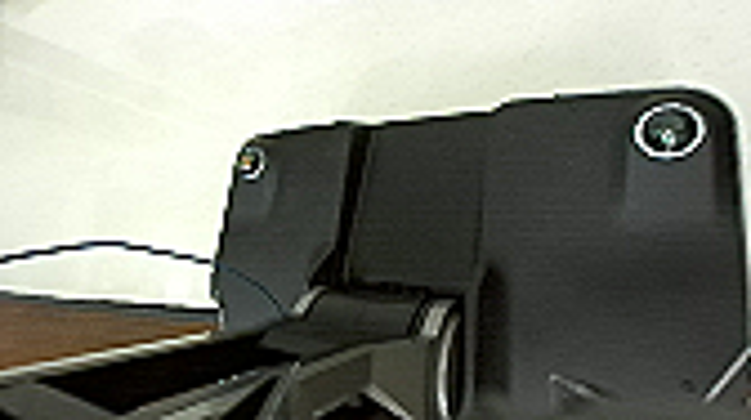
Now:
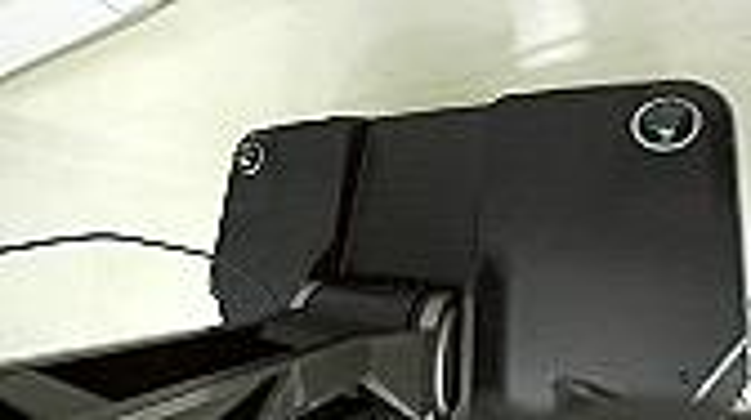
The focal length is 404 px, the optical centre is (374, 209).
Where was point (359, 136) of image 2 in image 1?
[362, 142]
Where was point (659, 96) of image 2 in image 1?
[662, 103]
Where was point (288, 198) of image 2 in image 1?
[290, 204]
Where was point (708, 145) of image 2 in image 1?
[712, 151]
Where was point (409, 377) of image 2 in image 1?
[411, 385]
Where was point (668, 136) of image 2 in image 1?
[671, 145]
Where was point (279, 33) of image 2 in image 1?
[281, 39]
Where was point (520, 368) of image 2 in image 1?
[525, 376]
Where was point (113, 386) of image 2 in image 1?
[118, 398]
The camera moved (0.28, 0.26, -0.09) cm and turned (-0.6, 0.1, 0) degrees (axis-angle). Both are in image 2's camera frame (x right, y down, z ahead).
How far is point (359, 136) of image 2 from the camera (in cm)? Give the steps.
Match in image 1: (362, 142)
Lens distortion: small
Without the rotation = (362, 142) rotated by (0.6, -0.1, 0) degrees = (361, 138)
Parallax in x = 361 − 359 = 2 px, too small to triangulate
Estimated depth ≈ 59.3 cm
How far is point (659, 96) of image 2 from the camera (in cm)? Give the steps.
Match in image 1: (662, 103)
Lens distortion: small
Without the rotation = (662, 103) rotated by (0.6, -0.1, 0) degrees = (662, 99)
Parallax in x = 662 − 659 = 3 px, too small to triangulate
Estimated depth ≈ 39.4 cm
